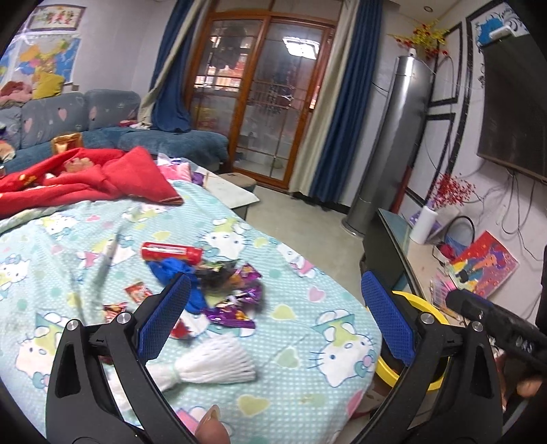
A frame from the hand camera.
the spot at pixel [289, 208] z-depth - 2.08 meters.
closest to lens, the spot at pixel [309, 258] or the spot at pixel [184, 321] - The spot at pixel [184, 321].
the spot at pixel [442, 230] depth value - 0.95 meters.
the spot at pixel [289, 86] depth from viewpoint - 2.14 meters.
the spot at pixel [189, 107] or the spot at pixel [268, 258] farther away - The spot at pixel [189, 107].
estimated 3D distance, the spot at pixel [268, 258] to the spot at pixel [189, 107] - 2.79 meters.
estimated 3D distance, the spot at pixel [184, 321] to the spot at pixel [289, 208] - 1.90 meters.
